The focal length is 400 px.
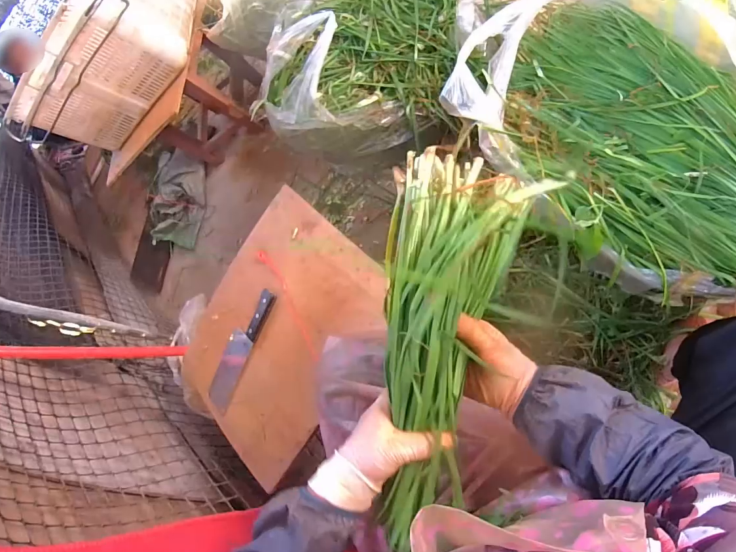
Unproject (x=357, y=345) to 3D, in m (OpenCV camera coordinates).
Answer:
(-0.014, 0.083, 0.482)

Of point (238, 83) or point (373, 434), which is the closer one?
point (373, 434)

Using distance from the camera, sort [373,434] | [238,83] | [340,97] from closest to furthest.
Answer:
[373,434] → [340,97] → [238,83]

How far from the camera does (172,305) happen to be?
1279mm

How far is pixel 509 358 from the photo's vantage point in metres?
0.340

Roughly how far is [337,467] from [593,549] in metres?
0.215

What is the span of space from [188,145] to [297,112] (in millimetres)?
835

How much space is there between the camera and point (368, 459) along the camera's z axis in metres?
0.314

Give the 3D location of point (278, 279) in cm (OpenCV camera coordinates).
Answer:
(-16.0, 0.5, 70.8)

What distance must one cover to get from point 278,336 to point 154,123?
29.11 inches

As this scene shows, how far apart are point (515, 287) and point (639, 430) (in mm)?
463

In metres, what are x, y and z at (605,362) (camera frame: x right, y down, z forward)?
(0.403, 0.151, 0.594)

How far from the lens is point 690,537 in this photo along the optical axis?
0.492 ft

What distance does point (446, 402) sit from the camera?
1.084ft

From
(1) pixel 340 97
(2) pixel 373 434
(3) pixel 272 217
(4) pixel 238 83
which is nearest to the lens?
(2) pixel 373 434

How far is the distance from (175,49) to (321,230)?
69.2 centimetres

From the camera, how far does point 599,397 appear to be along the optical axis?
0.283 m

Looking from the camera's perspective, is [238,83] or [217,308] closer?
[217,308]

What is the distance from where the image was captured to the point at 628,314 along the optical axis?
0.582m

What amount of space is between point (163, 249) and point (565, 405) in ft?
4.922

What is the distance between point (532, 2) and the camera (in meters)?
0.465

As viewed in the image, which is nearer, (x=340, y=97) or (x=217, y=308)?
(x=340, y=97)

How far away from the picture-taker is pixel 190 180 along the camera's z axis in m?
1.310
